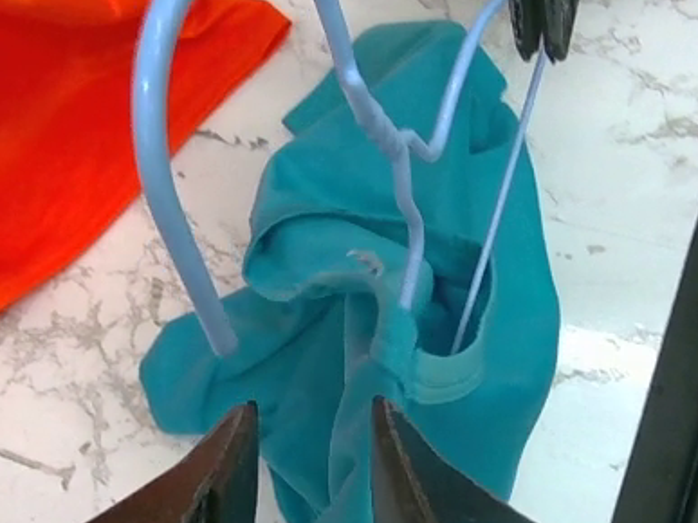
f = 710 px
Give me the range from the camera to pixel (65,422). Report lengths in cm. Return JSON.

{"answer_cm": 44.0}

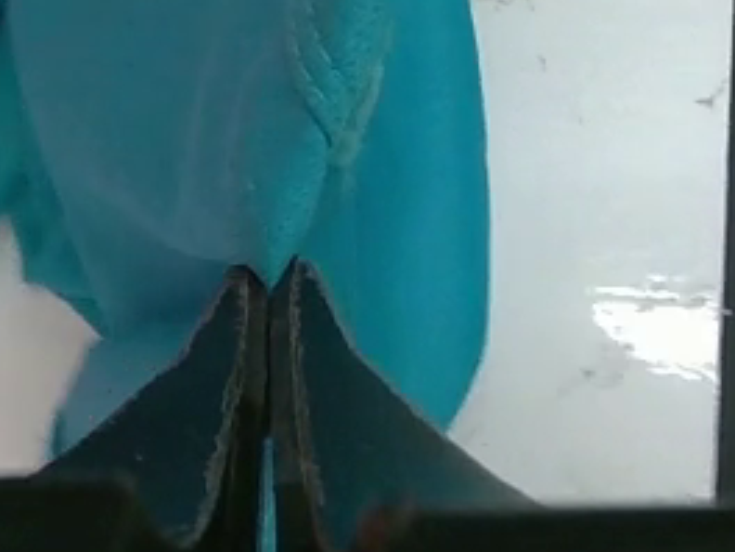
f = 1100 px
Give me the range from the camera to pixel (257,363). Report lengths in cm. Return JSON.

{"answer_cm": 11.0}

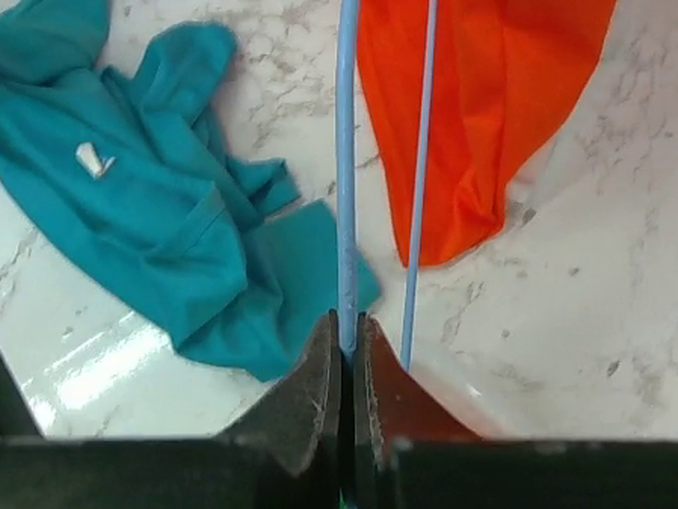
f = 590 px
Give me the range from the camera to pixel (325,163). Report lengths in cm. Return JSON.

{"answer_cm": 47.3}

